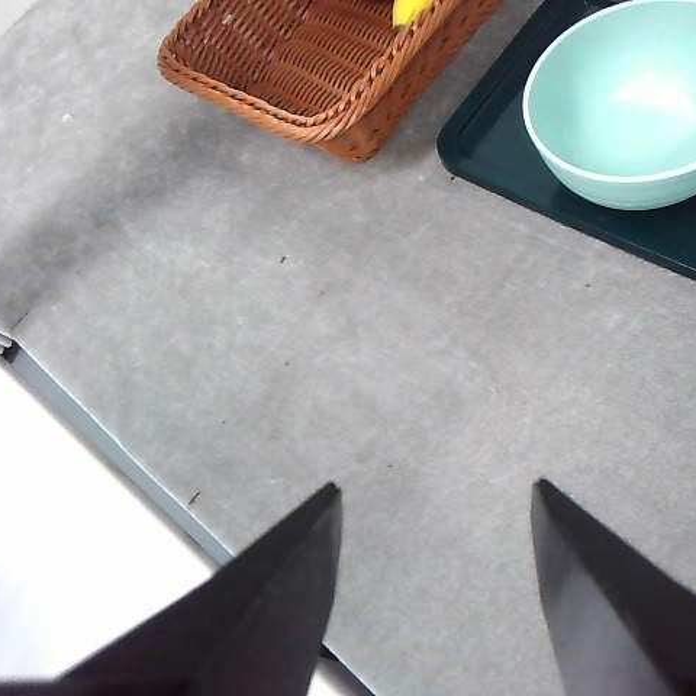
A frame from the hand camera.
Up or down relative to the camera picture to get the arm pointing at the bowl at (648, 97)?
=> Up
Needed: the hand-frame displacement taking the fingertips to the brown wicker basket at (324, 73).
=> Left by 80 millimetres, then up by 85 millimetres, then forward by 419 millimetres
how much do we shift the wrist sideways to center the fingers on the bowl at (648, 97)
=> Right by 125 millimetres
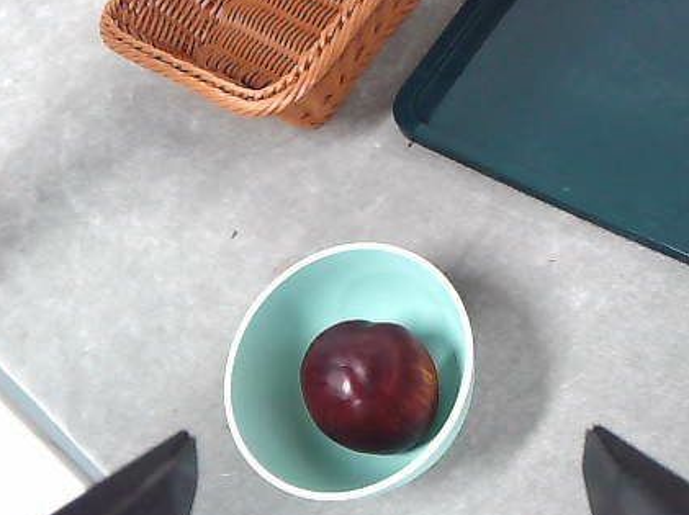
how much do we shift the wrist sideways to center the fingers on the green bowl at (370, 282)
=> Left by 10 millimetres
